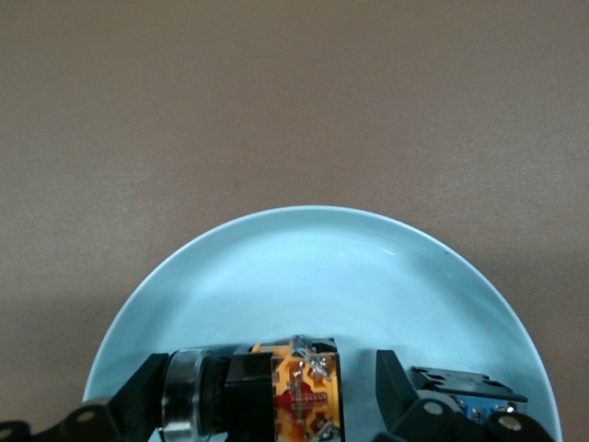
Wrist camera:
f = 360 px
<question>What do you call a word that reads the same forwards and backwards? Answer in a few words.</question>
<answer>A palindrome.</answer>
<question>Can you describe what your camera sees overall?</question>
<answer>A round, light blue plate sits on a plain brownish surface, with its lower part cut off by the bottom of the photo. In front of it are dark mechanical parts, including a silver ring and an orange section with clear and red pieces on the left, and a black part with some blue on the right. The rest of the surface is bare.</answer>
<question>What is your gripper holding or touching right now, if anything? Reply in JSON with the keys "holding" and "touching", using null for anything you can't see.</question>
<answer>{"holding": null, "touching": null}</answer>
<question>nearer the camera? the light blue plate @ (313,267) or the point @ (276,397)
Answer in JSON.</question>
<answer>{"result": "point @ (276,397)"}</answer>
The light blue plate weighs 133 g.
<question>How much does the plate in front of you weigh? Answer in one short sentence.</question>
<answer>The plate weighs 133 g.</answer>
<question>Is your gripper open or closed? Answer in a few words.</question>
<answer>It looks open.</answer>
